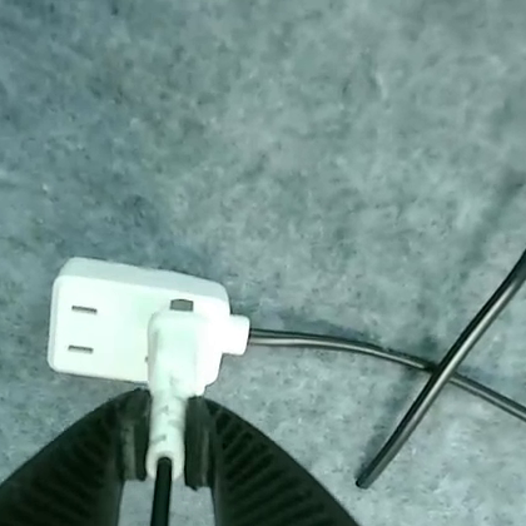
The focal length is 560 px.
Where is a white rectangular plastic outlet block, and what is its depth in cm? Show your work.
Position in the image: (107, 301)
Edges: (130, 380), (146, 268)
Size in pixels = √((146 - 130)² + (380 - 268)²) = 113 px
Actual size ≈ 3.2 cm
Distance from the camera = focal length · actual size / size in pixels = 560 · 3.2 / 113 = 15.9 cm
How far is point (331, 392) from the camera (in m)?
0.181
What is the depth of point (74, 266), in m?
0.154
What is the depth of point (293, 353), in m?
0.176
